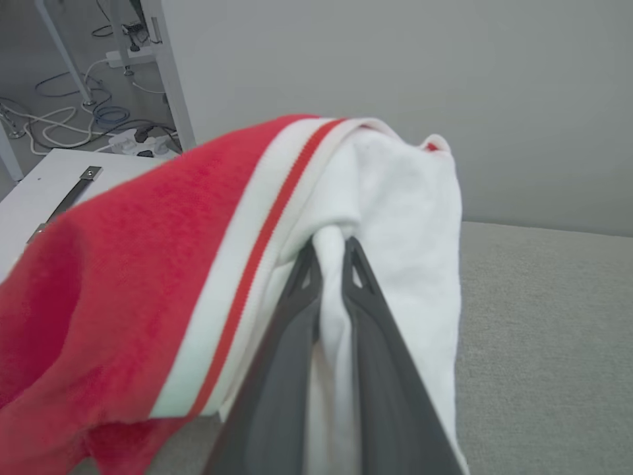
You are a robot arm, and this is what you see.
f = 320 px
Estimate the camera's range to the spot at pixel (229, 114). Give it in mm. Just the number.
511
Estimate the camera's range to the spot at pixel (476, 188). Give it in mm. Just the number.
549
Estimate the camera's range to the spot at pixel (579, 161). Give it in mm. Just the number.
482
